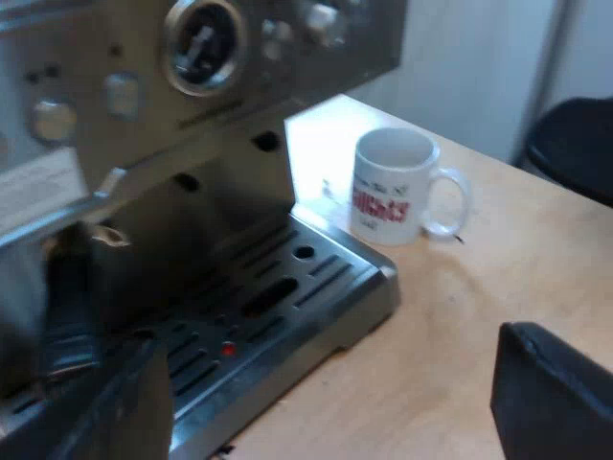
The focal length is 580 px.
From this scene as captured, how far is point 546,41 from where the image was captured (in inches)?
50.25

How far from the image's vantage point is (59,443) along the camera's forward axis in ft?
0.257

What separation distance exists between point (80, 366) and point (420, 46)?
4.569ft

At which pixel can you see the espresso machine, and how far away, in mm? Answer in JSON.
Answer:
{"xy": [192, 57], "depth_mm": 258}

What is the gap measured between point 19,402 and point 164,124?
0.749 ft

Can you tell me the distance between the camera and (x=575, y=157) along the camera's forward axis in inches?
42.14

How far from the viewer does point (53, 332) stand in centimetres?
23.9

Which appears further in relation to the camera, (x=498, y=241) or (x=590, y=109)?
(x=590, y=109)

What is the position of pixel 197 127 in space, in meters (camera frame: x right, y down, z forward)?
(-0.055, -0.055, 0.275)

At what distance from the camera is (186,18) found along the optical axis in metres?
0.245

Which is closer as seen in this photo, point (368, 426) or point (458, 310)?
point (368, 426)

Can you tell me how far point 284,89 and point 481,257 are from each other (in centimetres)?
33.8

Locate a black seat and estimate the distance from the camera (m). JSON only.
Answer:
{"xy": [575, 144], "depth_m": 1.109}

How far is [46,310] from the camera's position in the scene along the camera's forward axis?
251 mm

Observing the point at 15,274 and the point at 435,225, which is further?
the point at 435,225

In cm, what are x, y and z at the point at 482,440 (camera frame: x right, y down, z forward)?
(12.1, 14.1, 42.3)

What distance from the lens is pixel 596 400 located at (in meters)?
0.085

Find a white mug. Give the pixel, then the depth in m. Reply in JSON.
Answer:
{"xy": [393, 187], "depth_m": 0.531}

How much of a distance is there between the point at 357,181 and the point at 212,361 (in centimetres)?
23.7

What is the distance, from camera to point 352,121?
780 millimetres
